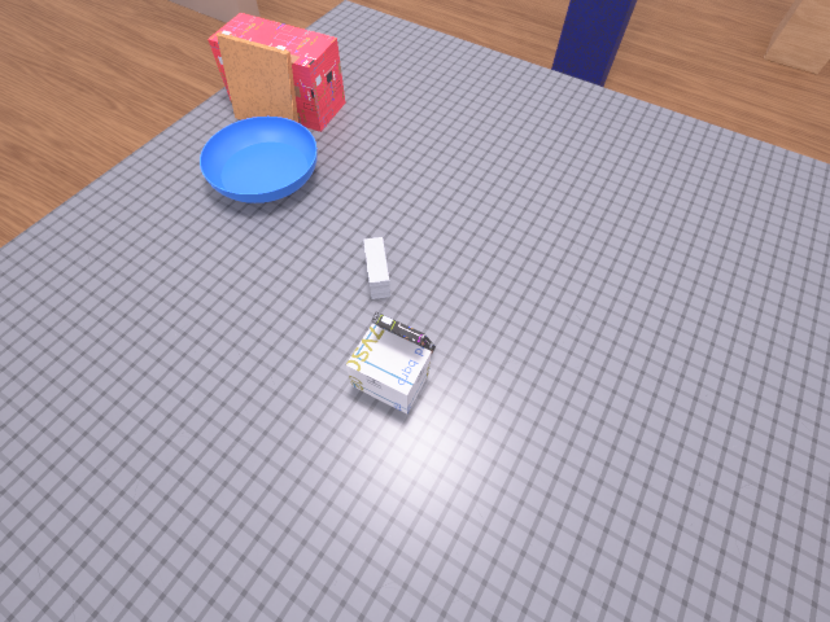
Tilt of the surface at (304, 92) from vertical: 0 degrees
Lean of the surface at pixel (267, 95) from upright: 10 degrees
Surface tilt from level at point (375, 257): 0 degrees
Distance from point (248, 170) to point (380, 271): 0.219m
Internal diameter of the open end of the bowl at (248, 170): 0.121m
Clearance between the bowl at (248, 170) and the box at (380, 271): 0.104m
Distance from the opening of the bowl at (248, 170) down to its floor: 0.024m
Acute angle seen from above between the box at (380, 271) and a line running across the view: 81 degrees
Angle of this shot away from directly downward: 31 degrees
